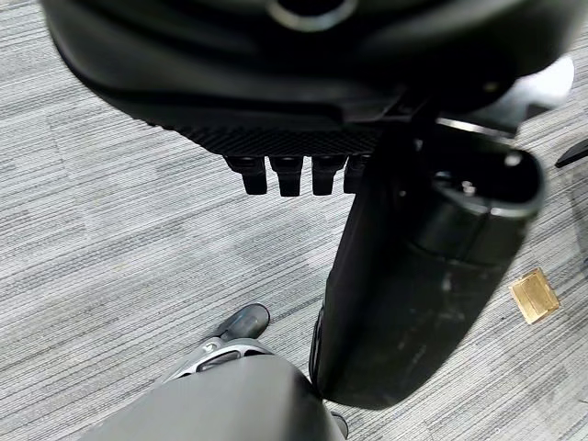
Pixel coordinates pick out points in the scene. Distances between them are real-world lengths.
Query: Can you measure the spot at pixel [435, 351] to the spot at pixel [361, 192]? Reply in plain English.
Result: The estimated distance from the spot at pixel [361, 192] to the spot at pixel [435, 351] is 3.8 cm.
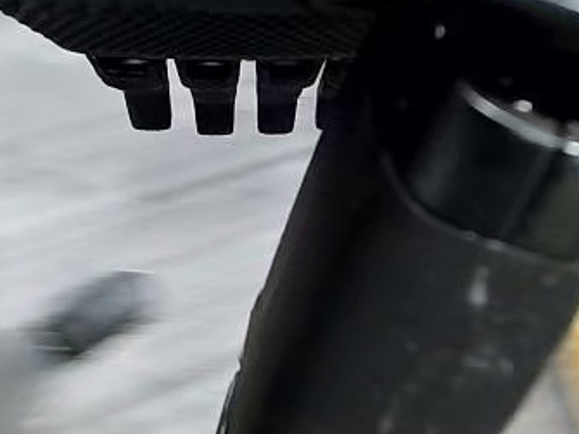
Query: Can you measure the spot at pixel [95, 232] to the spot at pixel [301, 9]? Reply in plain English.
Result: The estimated distance from the spot at pixel [301, 9] to the spot at pixel [95, 232] is 59.0 cm.
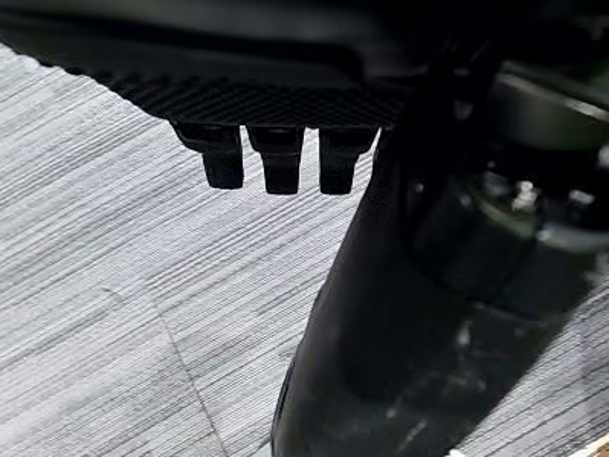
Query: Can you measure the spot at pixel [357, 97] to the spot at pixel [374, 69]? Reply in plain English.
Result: The estimated distance from the spot at pixel [374, 69] to the spot at pixel [357, 97] is 0.9 cm.
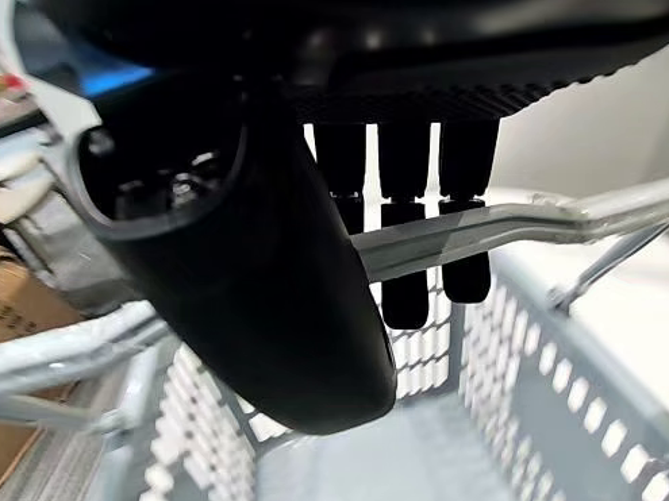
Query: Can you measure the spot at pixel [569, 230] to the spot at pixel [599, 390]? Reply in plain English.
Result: The estimated distance from the spot at pixel [599, 390] to the spot at pixel [569, 230] is 13.7 cm.
